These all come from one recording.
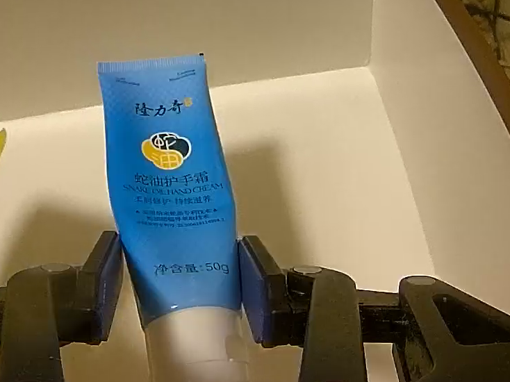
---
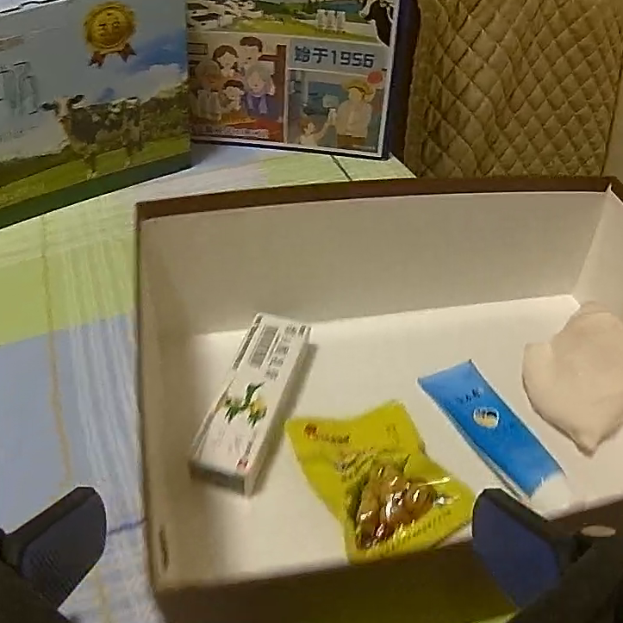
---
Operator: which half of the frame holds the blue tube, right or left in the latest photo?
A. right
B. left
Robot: A
